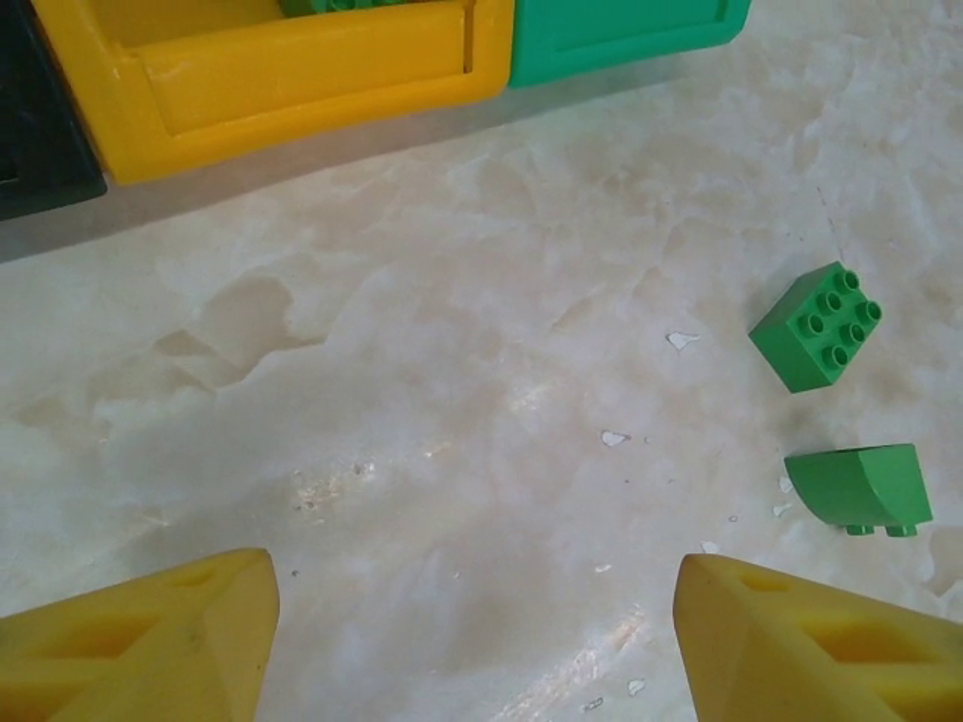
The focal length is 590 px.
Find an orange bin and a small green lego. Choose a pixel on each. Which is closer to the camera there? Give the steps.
Orange bin: pixel (182, 83), depth ≈ 13.9 cm
Small green lego: pixel (823, 319), depth ≈ 23.1 cm
Comparison: 13.9 < 23.1
Closer to the camera: orange bin
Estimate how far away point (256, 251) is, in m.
0.18
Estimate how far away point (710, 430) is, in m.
0.23
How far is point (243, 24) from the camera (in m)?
0.19
